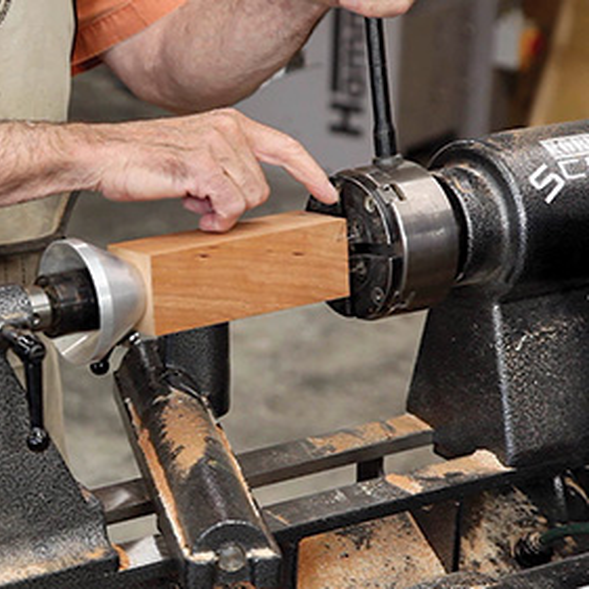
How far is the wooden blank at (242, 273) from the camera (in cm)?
155.7
